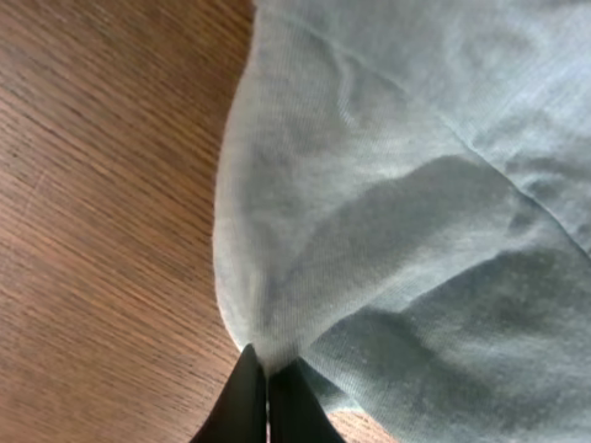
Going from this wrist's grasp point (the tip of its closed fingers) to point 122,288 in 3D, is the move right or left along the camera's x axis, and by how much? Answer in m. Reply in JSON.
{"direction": "left", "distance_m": 0.038}

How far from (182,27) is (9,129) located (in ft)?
0.149

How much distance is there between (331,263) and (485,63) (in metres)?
0.054

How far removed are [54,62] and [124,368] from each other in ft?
0.262

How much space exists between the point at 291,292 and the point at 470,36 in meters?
0.068

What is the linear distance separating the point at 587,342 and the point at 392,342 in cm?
5.0

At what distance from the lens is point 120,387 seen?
11.1 cm

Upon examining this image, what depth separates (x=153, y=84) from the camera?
8.4cm

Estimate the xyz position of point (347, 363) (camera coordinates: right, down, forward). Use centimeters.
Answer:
(1.4, 3.7, 10.6)

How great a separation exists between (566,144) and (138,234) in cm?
10.0

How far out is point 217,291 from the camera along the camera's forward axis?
3.99 inches

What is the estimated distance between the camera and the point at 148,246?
97 millimetres

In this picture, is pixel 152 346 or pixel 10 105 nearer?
pixel 10 105

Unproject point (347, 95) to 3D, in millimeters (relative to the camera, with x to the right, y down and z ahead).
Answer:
(11, -27, 86)

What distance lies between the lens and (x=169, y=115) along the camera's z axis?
0.283 ft

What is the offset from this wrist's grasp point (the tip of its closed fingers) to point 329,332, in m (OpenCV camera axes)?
(0.015, -0.005, 0.009)

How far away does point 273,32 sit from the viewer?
8.1 centimetres

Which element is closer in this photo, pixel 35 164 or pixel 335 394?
pixel 35 164

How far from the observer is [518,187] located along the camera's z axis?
9.5cm

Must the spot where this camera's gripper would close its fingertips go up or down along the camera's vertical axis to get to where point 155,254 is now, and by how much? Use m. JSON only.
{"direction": "up", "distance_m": 0.026}

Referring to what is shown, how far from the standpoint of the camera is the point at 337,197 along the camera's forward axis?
0.094 meters

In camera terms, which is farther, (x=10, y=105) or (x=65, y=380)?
(x=65, y=380)

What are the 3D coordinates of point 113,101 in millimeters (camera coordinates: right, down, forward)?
(-40, -26, 84)

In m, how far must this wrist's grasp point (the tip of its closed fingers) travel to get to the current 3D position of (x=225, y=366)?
0.021

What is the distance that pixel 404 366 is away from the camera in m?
0.107
